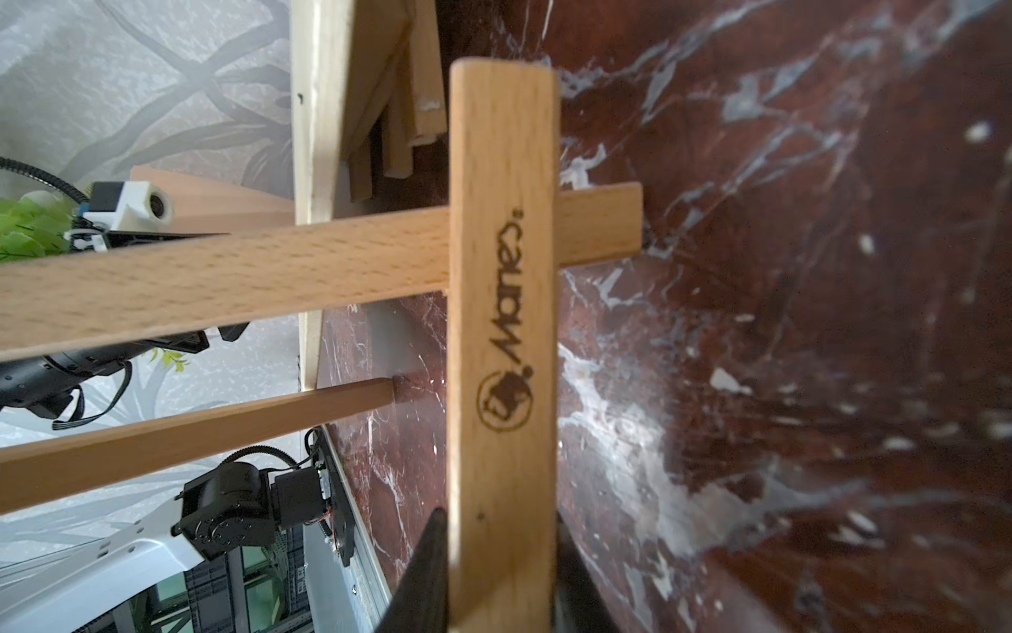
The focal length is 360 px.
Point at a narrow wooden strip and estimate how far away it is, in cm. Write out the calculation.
Location: (504, 95)
Edge pixels: (447, 346), (556, 346)
Size in pixels = 556 - 447 = 109 px
Real size ~ 2.0 cm
Depth = focal length * real size / size in pixels = 360 * 2.0 / 109 = 6.6 cm
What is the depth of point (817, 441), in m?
0.07
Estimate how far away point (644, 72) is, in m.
0.10
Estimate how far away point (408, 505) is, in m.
0.27
